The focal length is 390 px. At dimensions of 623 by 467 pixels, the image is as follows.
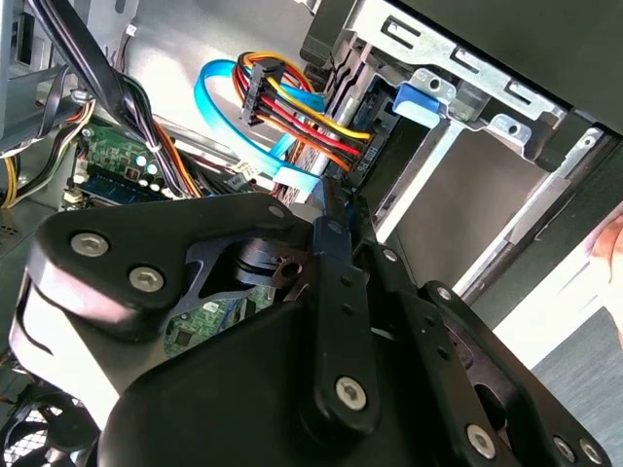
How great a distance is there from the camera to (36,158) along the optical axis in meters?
0.302

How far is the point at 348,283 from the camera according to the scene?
94 mm

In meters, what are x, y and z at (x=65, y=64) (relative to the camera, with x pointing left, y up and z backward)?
(0.128, 0.087, -0.200)

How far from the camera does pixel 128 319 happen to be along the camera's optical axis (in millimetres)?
67

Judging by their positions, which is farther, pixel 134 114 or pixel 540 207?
pixel 134 114

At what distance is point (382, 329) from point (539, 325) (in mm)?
402

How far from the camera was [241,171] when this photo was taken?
0.263 metres

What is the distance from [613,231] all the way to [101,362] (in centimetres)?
40.8

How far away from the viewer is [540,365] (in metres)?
1.713

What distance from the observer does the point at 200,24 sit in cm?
26.5

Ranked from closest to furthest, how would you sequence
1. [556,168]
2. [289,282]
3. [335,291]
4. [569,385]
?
[335,291]
[289,282]
[556,168]
[569,385]

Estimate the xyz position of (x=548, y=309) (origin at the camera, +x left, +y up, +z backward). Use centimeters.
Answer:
(-25.2, -8.3, -40.4)

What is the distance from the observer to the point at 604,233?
34.2cm

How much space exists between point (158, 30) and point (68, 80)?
72 millimetres

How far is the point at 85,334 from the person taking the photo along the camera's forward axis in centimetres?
6.7

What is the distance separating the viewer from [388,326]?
0.321 ft

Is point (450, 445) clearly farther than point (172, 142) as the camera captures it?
No

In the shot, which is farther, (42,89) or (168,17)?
(168,17)

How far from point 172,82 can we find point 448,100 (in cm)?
22.1

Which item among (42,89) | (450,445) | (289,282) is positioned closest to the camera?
(450,445)

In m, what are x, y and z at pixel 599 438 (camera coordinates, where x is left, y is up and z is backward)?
(-1.519, -1.090, -2.007)

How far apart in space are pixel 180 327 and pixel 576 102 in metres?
0.371

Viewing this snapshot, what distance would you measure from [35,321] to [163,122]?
0.827 ft
